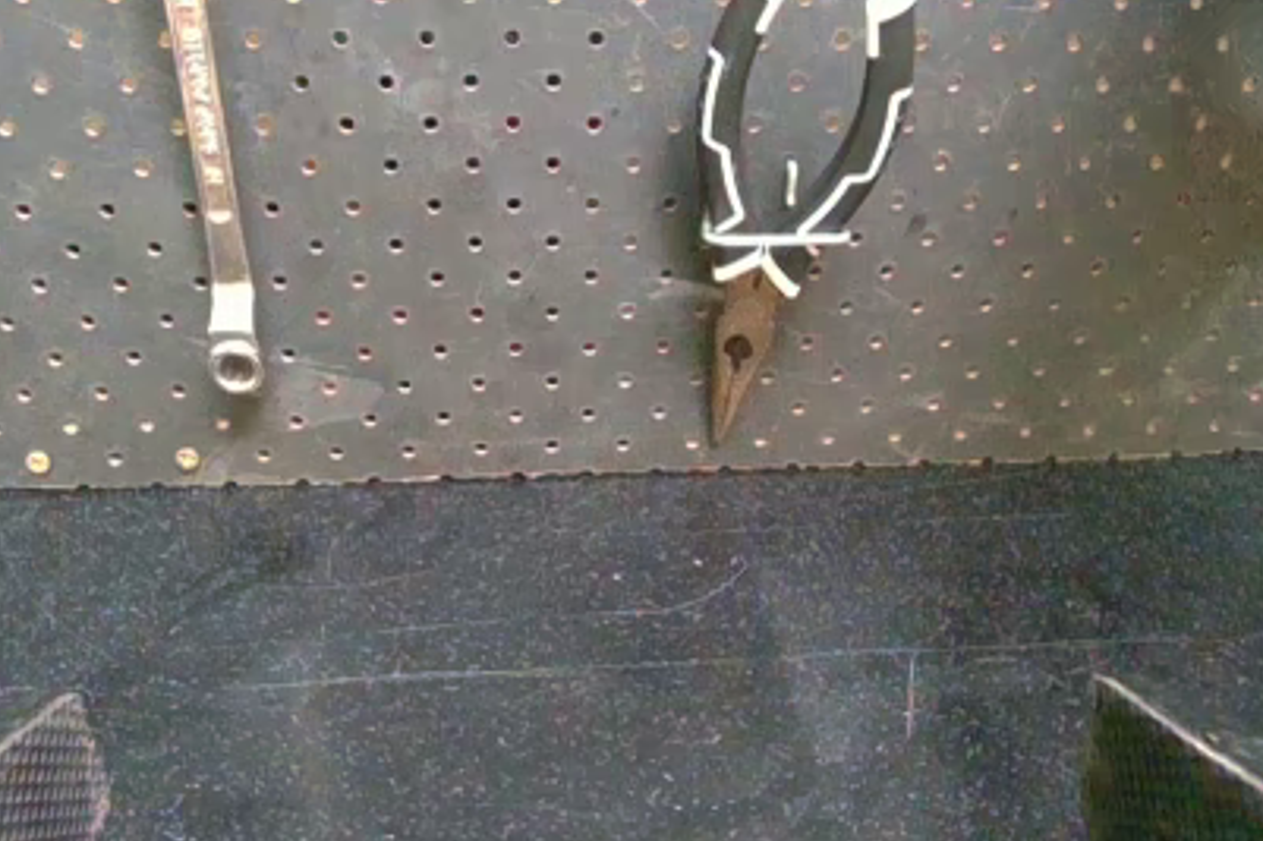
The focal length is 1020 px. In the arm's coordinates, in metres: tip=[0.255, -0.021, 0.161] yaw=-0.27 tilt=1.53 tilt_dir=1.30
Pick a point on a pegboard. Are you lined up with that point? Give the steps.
Pegboard: at (1226, 222)
Going straight down, the gripper lands: below the image
Offset right in the image ≈ 0.216 m
Offset up in the image ≈ 0.283 m
Image right, in the arm's axes = (cos(yaw), sin(yaw)) = (cos(-0.27), sin(-0.27)) = (0.964, -0.267)
Image up, in the arm's axes = (-sin(yaw), cos(yaw)) = (0.267, 0.964)
Move = offset right × image right + offset up × image up = 0.216 × (0.964, -0.267) + 0.283 × (0.267, 0.964) = (0.284, 0.215) m
Target = tip + move = (0.255, -0.021) + (0.284, 0.215) = (0.539, 0.194) m
Distance to move = √(0.284² + 0.215²) = 0.356 m
Lined up (within 0.02 m)? 0.356 ≥ 0.02, so no
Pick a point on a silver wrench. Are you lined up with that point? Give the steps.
Silver wrench: at (218, 215)
Going straight down, the gripper lands: below the image
Offset right in the image ≈ -0.123 m
Offset up in the image ≈ 0.232 m
Image right, in the arm's axes = (cos(yaw), sin(yaw)) = (cos(-0.27), sin(-0.27)) = (0.964, -0.267)
Image up, in the arm's axes = (-sin(yaw), cos(yaw)) = (0.267, 0.964)
Move = offset right × image right + offset up × image up = -0.123 × (0.964, -0.267) + 0.232 × (0.267, 0.964) = (-0.057, 0.256) m
Target = tip + move = (0.255, -0.021) + (-0.057, 0.256) = (0.198, 0.235) m
Distance to move = √((-0.057)² + 0.256²) = 0.262 m
Lined up (within 0.02 m)? 0.262 ≥ 0.02, so no
